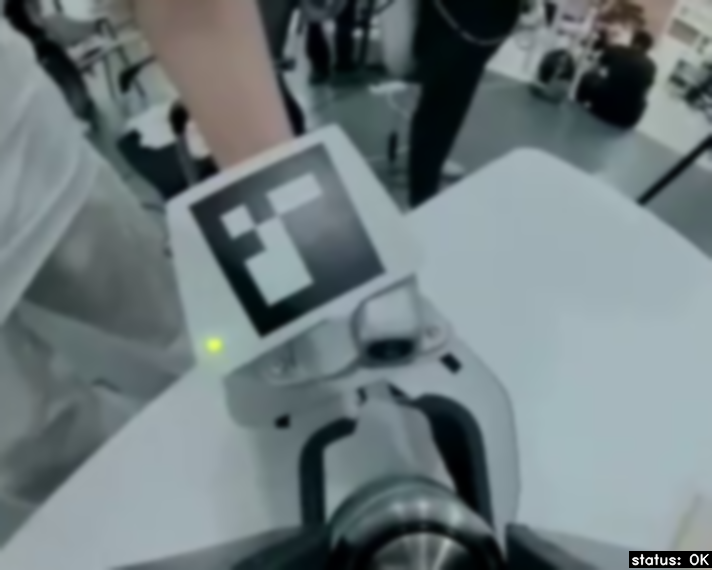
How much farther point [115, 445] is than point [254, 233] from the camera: 11.9 cm.
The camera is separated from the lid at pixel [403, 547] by 8.8 cm.
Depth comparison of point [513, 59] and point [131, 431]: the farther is point [513, 59].
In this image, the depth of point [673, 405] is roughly 22.3 cm.
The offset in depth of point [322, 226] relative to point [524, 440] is -9.8 cm.
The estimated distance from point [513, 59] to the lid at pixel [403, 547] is 329.2 cm.
